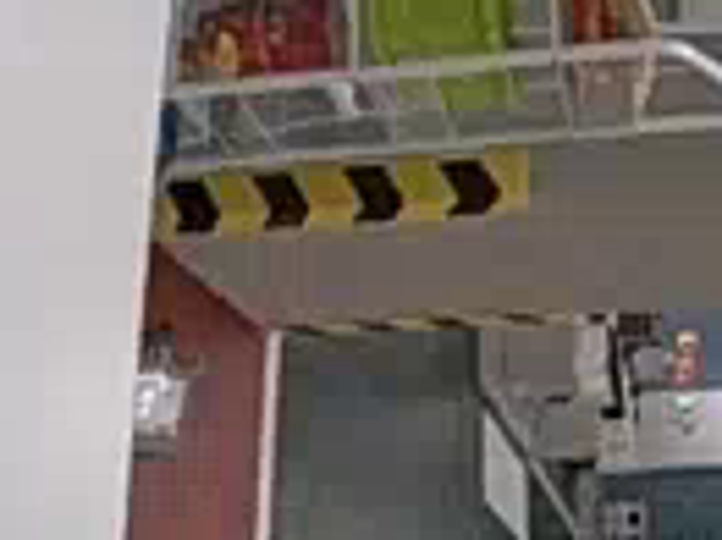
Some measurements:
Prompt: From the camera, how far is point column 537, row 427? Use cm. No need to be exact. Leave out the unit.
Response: 871

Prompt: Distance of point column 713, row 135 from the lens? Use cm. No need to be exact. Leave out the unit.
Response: 221

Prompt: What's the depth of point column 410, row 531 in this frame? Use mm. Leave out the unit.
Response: 4732

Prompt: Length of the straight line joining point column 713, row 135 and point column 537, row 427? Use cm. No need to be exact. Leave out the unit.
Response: 668

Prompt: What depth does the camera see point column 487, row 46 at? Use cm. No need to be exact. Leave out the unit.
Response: 160

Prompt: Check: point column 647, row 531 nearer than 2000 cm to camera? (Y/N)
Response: Y

